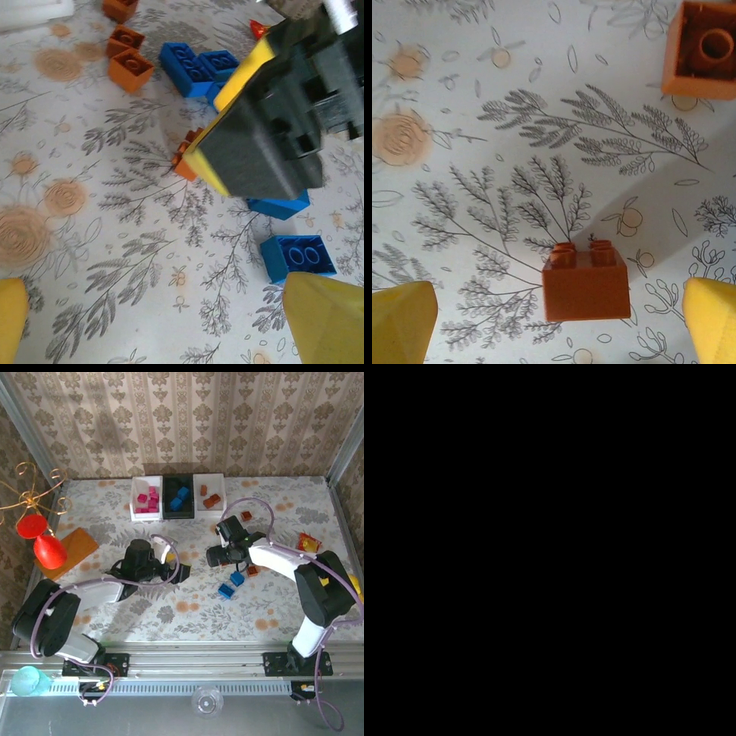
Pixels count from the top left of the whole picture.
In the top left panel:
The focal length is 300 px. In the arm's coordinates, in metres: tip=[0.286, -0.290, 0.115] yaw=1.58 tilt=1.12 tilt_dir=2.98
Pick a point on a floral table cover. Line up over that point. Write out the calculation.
Floral table cover: at (56, 250)
Spot straight below the gripper: (98, 339)
Error right in the image ≈ -0.033 m
Error up in the image ≈ 0.048 m
Image right, in the arm's axes = (cos(yaw), sin(yaw)) = (cos(1.58), sin(1.58)) = (-0.009, 1.000)
Image up, in the arm's axes = (-sin(yaw), cos(yaw)) = (-1.000, -0.009)
Move = error right × image right + error up × image up = -0.033 × (-0.009, 1.000) + 0.048 × (-1.000, -0.009) = (-0.048, -0.033) m
New position = tip + move = (0.286, -0.290) + (-0.048, -0.033) = (0.238, -0.323) m
Distance to move = √((-0.048)² + (-0.033)²) = 0.058 m
Lined up already (within 0.02 m)? 0.058 ≥ 0.02, so no
